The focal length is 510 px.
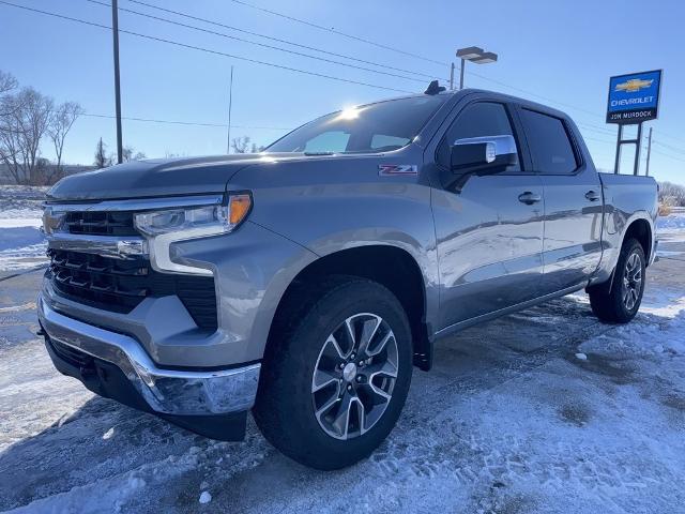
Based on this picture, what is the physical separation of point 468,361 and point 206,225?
2.67 metres

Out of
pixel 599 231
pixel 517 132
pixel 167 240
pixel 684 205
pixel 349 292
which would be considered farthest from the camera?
pixel 684 205

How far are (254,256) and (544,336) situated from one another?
140 inches

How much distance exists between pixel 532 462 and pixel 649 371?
1.94m

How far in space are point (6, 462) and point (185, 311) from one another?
1377 mm

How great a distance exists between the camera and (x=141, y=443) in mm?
2617

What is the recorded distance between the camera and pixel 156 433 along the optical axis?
2.72 metres

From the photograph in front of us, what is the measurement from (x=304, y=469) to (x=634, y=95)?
67.5 ft

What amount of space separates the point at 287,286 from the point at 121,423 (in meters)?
1.48

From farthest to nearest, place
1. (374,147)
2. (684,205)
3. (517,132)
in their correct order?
(684,205), (517,132), (374,147)

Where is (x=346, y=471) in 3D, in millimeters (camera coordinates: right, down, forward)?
(18, 1012, 2400)

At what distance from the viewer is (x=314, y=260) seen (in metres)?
2.16

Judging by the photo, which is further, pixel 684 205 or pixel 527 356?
pixel 684 205

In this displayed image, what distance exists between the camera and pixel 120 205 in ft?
6.59

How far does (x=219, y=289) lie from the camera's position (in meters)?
1.90

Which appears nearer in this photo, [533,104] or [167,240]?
[167,240]

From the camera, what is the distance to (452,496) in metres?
2.21

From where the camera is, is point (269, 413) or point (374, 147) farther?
point (374, 147)

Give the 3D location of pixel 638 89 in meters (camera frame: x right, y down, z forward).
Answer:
(10.72, -6.07, 18.44)

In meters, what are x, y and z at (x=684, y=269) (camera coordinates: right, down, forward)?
(6.04, 0.22, 8.98)

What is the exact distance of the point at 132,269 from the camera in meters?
2.00

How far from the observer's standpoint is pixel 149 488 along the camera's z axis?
2.23 metres

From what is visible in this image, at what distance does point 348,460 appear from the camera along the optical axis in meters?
2.37
